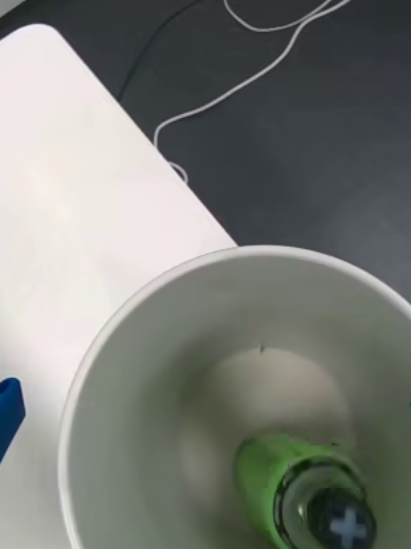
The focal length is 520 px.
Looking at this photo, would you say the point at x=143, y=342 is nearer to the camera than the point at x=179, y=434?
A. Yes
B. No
A
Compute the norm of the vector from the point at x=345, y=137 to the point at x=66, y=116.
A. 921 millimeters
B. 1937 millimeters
A
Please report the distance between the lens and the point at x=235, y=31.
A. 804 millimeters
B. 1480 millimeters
B
